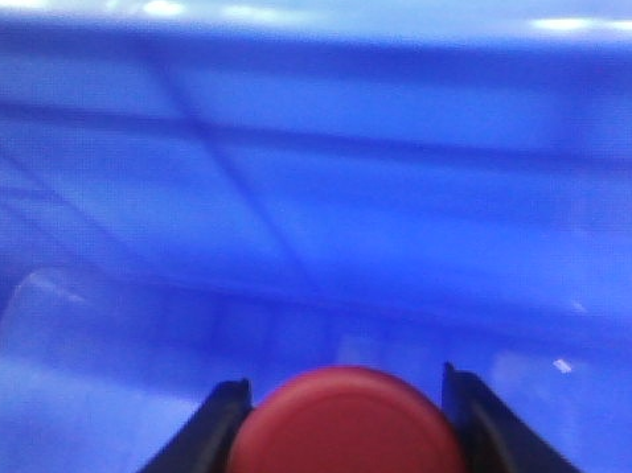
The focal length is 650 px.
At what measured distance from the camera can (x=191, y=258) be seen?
211 mm

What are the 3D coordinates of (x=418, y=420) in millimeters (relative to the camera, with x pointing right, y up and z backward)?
(14, -26, -90)

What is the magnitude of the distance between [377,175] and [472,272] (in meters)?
0.057

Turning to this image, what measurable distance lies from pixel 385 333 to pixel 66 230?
0.113 metres

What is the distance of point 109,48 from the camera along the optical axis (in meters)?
0.103

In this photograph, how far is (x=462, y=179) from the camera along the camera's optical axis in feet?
0.393

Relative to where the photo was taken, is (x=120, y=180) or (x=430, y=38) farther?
(x=120, y=180)

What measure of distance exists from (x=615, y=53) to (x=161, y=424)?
197mm

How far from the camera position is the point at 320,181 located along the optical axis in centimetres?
13.4

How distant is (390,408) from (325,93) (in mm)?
49

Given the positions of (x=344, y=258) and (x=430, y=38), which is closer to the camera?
(x=430, y=38)

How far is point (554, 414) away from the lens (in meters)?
0.208

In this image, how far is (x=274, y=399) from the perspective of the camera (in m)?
0.092

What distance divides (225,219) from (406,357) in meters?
0.095

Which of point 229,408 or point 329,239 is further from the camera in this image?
point 329,239

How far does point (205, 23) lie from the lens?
9.3cm

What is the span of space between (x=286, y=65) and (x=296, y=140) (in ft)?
0.076

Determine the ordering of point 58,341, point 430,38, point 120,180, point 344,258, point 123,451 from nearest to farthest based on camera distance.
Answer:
point 430,38 → point 120,180 → point 344,258 → point 123,451 → point 58,341

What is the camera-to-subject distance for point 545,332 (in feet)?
0.703

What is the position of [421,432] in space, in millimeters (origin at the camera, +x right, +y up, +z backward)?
(15, -27, -89)

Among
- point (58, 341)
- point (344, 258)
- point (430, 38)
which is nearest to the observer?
point (430, 38)

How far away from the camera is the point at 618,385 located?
209 mm

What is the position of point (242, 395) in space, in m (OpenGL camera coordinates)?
(-0.012, -0.027, -0.109)
